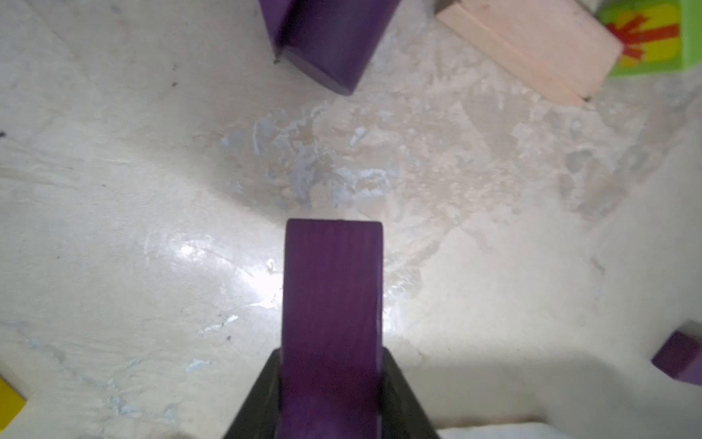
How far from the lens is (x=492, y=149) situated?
13.6 centimetres

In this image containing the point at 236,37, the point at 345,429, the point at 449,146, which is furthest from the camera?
the point at 449,146

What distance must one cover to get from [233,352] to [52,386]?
0.093 m

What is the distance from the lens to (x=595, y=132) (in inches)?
5.67

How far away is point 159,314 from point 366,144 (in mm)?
130

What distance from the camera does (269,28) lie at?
0.076 metres

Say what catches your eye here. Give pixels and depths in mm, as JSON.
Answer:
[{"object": "purple brick", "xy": [332, 273], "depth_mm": 77}]

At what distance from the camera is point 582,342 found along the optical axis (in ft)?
0.650

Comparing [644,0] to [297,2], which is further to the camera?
[644,0]

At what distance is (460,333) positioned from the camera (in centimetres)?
17.3

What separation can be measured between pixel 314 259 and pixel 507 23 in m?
0.111

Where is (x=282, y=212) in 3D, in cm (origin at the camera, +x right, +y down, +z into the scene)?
(-3.3, -0.3, 12.5)

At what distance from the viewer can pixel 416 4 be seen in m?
0.108

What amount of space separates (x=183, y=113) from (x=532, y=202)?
17.5 centimetres

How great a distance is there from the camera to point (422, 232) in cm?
14.4

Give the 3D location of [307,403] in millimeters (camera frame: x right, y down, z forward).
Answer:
(-13, 48, 76)

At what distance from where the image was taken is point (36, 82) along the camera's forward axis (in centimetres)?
8.9

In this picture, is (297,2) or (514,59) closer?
(297,2)
